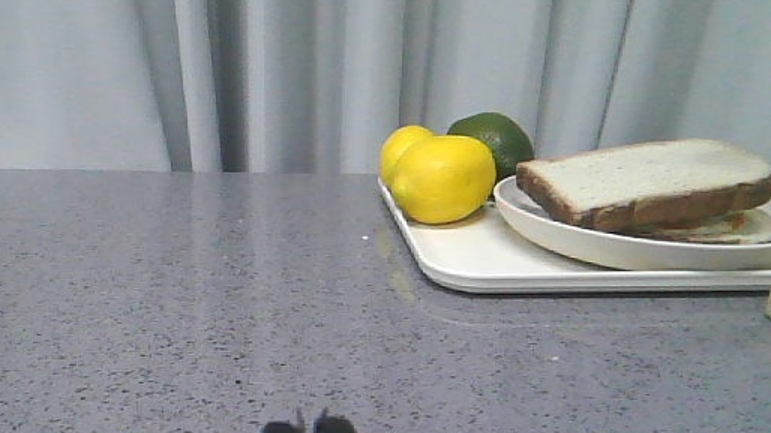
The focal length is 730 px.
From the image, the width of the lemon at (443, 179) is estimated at 2.9 inches.
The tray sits 18.9 inches from the camera.
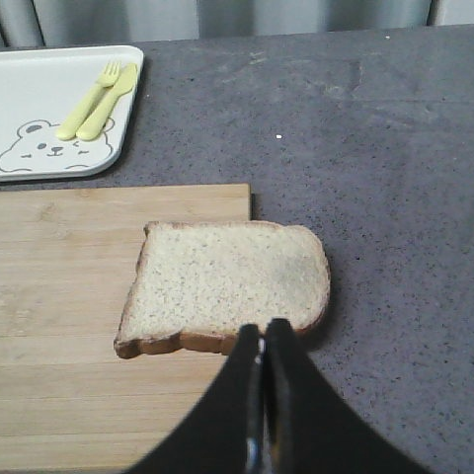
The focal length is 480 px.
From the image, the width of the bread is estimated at 5.3 inches.
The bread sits 13.3 inches from the camera.
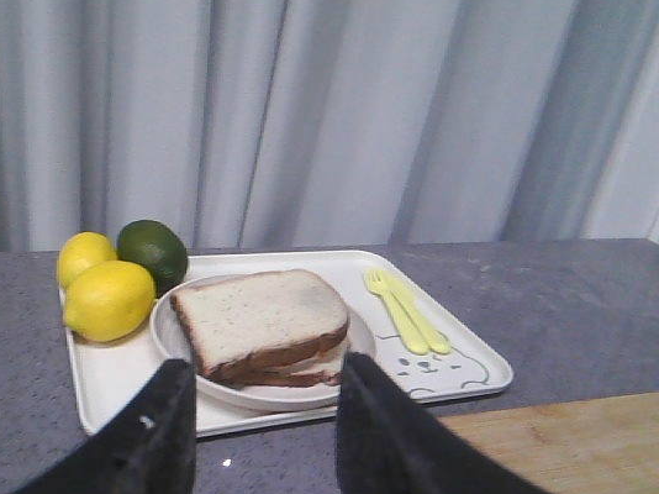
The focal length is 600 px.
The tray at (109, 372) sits 19.0 inches from the camera.
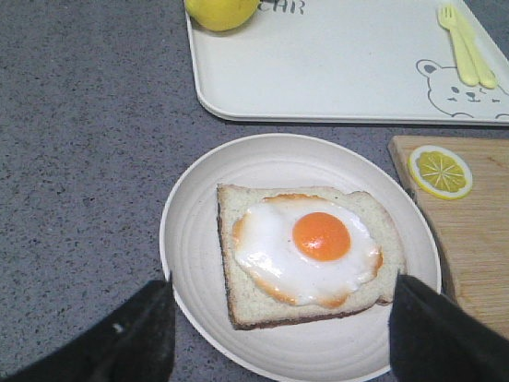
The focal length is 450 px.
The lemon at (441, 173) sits 15.7 inches from the camera.
